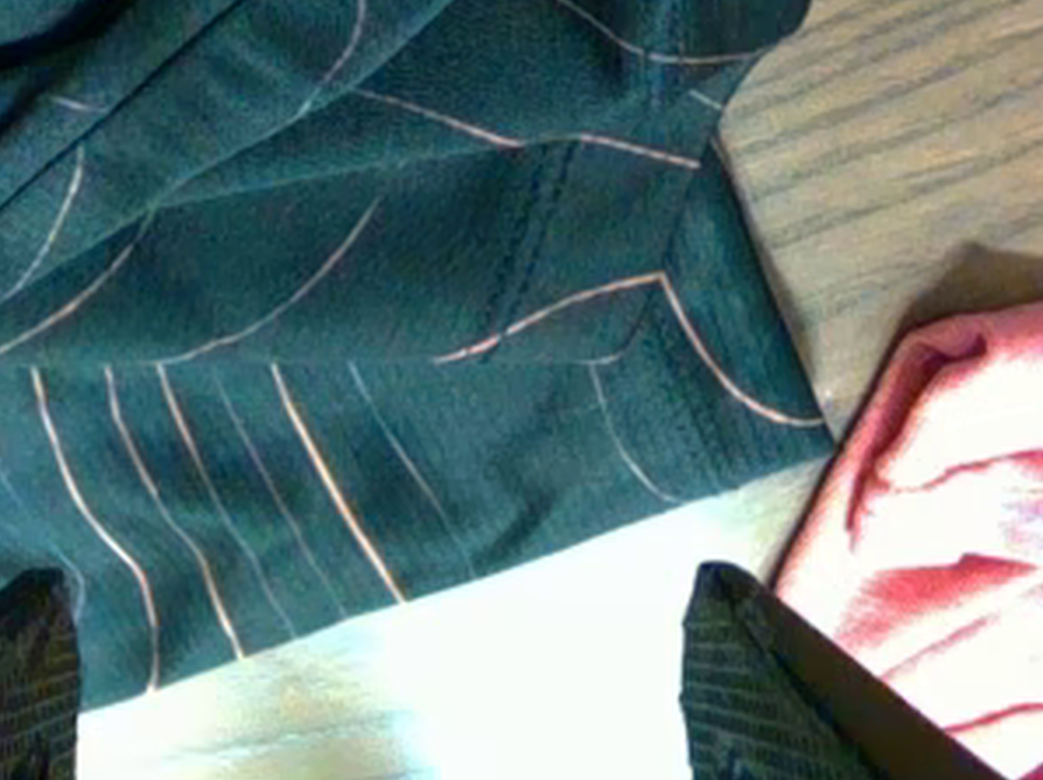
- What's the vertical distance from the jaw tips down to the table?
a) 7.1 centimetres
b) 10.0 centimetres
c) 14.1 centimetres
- a)
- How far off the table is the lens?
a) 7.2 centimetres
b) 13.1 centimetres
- b)
